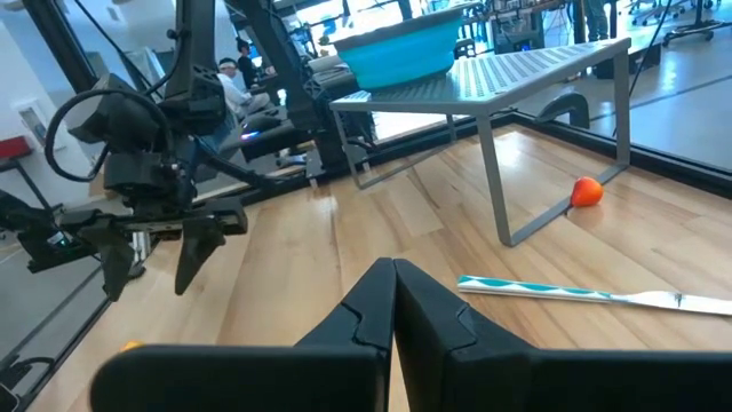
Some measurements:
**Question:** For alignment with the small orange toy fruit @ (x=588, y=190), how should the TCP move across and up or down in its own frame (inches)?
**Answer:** The gripper should go 9.3 inches right and 2.7 inches down.

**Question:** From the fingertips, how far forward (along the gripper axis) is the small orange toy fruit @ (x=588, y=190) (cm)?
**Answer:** About 28.9 centimetres, forward only.

